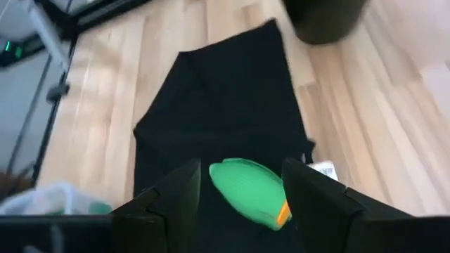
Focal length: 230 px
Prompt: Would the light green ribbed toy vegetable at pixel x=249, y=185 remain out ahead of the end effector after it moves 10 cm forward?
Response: no

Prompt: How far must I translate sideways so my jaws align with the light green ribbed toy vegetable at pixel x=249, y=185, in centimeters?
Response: To line the gripper up with the light green ribbed toy vegetable at pixel x=249, y=185, it needs to move 1.4 cm to the right.

